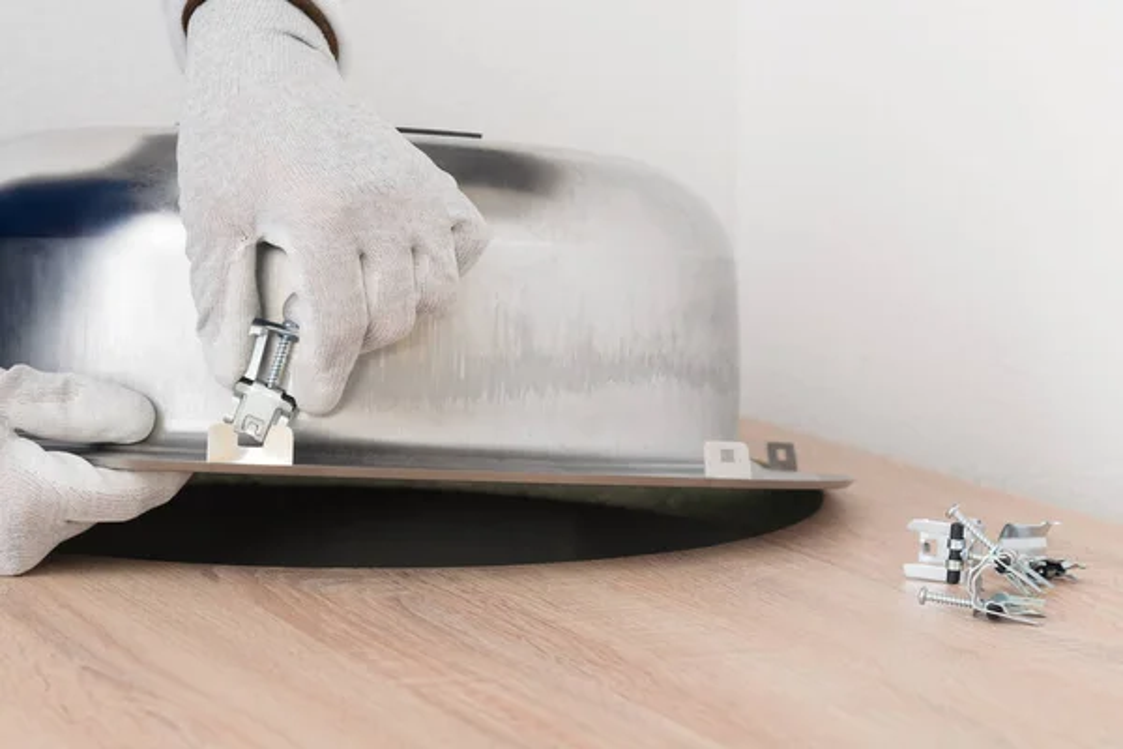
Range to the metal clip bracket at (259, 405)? About 0.859 metres.
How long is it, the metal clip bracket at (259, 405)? About 0.055 metres.
